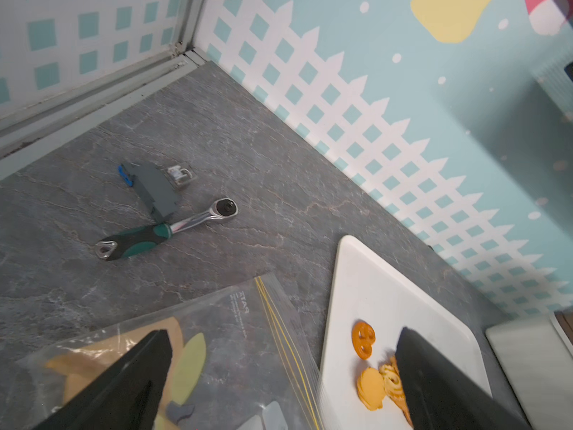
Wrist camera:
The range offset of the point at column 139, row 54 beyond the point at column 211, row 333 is 156 millimetres.
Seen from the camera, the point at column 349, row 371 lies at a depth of 308 millimetres.
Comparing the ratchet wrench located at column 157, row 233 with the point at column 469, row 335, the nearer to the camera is the ratchet wrench located at column 157, row 233.
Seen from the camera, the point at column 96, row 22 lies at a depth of 291 millimetres.
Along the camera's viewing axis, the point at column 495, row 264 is 665 millimetres out.
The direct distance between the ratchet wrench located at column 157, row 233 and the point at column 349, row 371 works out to 276 millimetres.
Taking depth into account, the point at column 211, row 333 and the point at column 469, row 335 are 542 millimetres apart.
